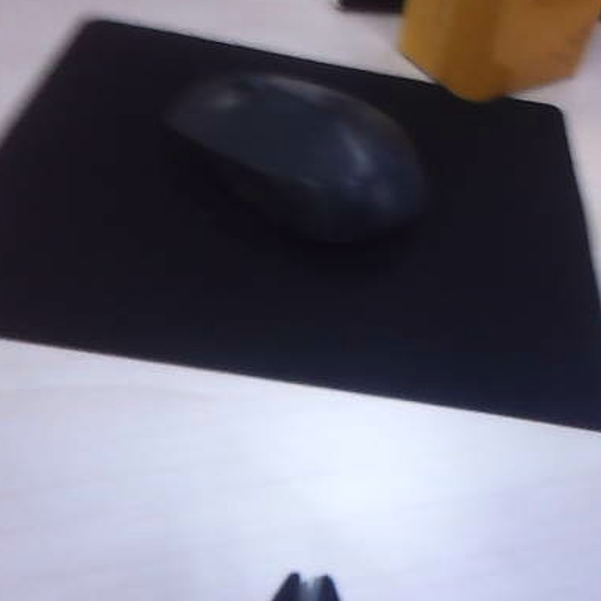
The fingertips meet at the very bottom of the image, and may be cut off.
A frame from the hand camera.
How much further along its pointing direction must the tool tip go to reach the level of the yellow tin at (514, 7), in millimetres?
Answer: Around 259 mm forward.
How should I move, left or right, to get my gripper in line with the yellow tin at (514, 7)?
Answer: The answer is right.
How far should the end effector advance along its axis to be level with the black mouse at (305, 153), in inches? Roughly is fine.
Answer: 6 in.
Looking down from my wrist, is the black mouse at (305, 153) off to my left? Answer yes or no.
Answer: yes
